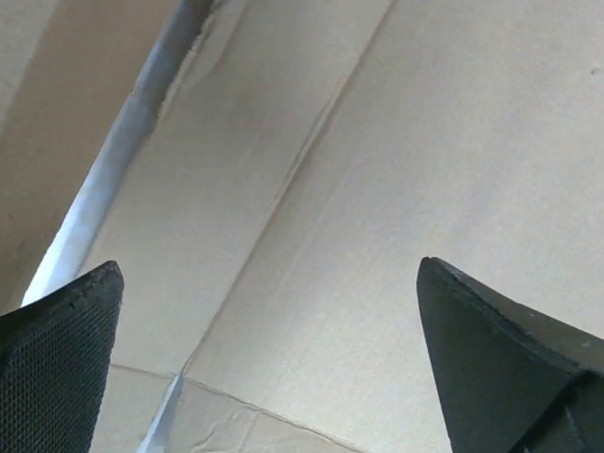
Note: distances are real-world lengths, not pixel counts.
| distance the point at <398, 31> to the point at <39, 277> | 17.4 cm |
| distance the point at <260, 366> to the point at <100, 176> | 10.8 cm |
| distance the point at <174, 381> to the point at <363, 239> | 10.5 cm |
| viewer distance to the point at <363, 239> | 22.0 cm |
